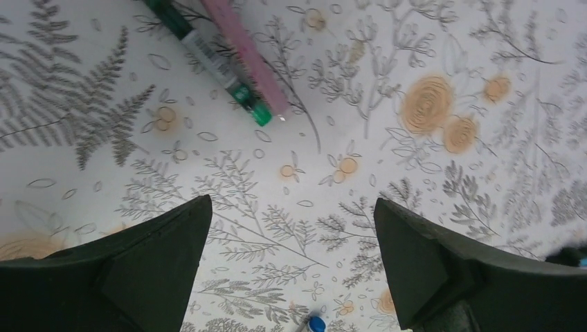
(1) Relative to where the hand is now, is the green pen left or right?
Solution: left
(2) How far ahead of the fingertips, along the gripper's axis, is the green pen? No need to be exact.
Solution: roughly 5 centimetres
